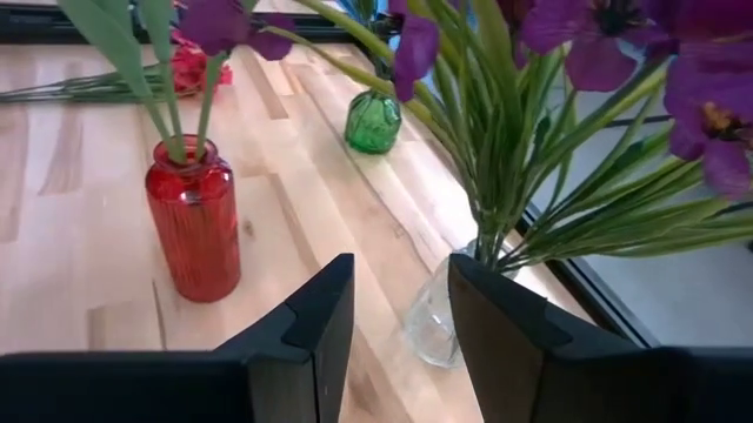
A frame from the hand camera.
How far must I translate sideways so my jaws align with the red vase @ (192,187), in m? Format: JSON Count right as positive. Answer: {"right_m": -0.121}
I'd like the distance from the camera to the green vase @ (372,125). (Unit: m) Format: JSON Answer: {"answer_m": 0.450}
If the hand keeps moving straight where it points, how far until the fingertips are level with the red vase @ (192,187), in m? Format: JSON Answer: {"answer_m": 0.125}
